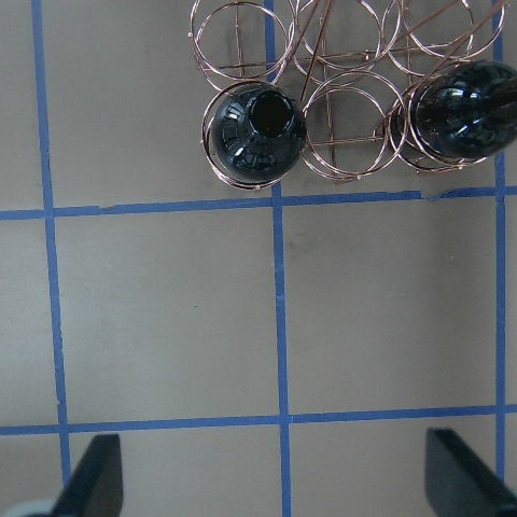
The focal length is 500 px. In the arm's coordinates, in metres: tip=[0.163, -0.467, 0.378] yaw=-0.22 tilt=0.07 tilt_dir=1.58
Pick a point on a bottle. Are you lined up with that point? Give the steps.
Bottle: pixel (257, 124)
Spot straight below the gripper: (251, 304)
Offset right in the image ≈ 0.001 m
Offset up in the image ≈ 0.130 m
Image right, in the arm's axes = (cos(yaw), sin(yaw)) = (cos(-0.22), sin(-0.22)) = (0.976, -0.218)
Image up, in the arm's axes = (-sin(yaw), cos(yaw)) = (0.218, 0.976)
Move = offset right · image right + offset up · image up = 0.001 · (0.976, -0.218) + 0.130 · (0.218, 0.976) = (0.029, 0.127) m
Goal = tip + move = (0.163, -0.467) + (0.029, 0.127) = (0.192, -0.340) m
Distance to move = √(0.029² + 0.127²) = 0.130 m
Lined up (within 0.02 m)? 0.130 ≥ 0.02, so no
